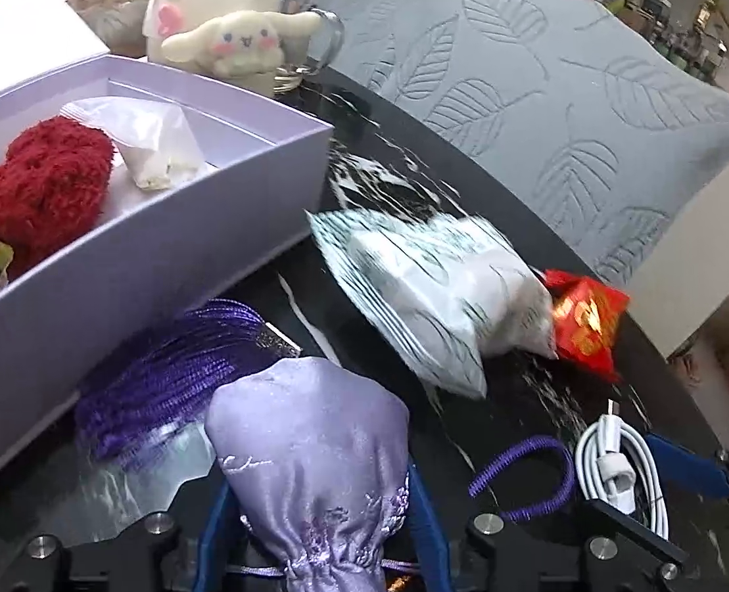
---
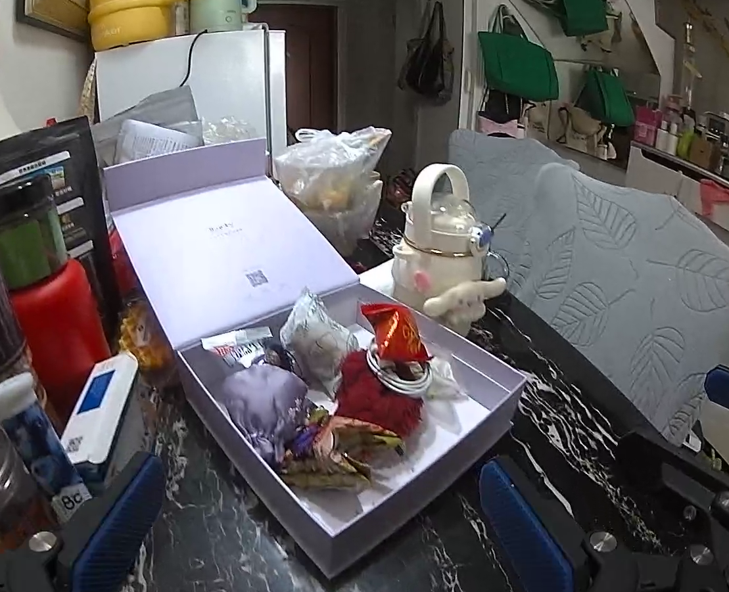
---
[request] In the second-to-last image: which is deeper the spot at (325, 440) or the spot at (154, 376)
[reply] the spot at (154, 376)
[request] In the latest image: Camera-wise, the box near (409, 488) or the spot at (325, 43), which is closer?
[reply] the box near (409, 488)
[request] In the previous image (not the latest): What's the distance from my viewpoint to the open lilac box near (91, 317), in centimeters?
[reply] 10.5 centimetres
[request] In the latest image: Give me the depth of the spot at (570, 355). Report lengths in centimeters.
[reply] 46.3 centimetres
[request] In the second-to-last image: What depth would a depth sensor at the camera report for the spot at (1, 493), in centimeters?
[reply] 8.2 centimetres
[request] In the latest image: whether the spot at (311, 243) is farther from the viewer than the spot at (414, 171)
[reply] no
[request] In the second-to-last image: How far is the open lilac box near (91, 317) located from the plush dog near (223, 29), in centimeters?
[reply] 18.1 centimetres
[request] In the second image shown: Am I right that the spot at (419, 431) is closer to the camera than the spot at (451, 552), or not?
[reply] no
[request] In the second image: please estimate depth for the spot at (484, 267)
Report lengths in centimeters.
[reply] 41.7 centimetres
